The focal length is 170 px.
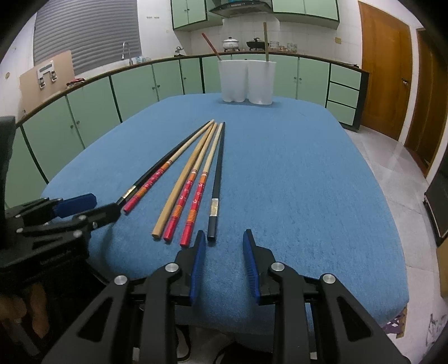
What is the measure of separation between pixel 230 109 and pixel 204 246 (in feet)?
1.140

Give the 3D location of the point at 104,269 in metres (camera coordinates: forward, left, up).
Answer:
(0.111, 0.104, -0.068)

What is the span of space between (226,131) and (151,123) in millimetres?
195

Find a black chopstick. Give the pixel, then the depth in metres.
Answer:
(216,185), 0.172 metres

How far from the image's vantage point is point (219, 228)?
5.45 inches

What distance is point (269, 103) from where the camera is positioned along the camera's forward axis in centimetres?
40.5

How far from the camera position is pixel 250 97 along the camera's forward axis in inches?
16.30

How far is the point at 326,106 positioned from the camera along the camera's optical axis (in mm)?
1559

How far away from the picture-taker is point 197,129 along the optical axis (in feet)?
0.958

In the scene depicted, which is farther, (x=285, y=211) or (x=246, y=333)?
(x=285, y=211)

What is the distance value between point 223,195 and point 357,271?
0.142 metres

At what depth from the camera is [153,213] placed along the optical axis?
15.3cm

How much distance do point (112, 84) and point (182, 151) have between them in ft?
4.951

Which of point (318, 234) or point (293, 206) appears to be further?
point (293, 206)

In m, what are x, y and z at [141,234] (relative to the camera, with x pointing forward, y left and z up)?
(0.135, 0.072, -0.038)

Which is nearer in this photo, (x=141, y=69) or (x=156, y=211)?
(x=156, y=211)

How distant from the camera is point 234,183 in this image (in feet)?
0.584

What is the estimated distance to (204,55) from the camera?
5.903 ft
